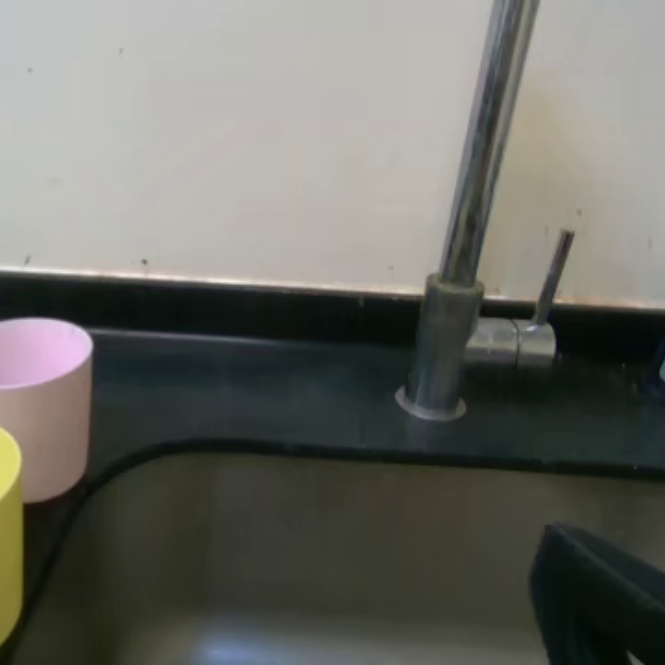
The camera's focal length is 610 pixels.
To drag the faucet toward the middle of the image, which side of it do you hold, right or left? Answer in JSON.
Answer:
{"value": "left"}
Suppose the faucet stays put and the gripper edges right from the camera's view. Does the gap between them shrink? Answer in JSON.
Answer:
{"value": "yes"}
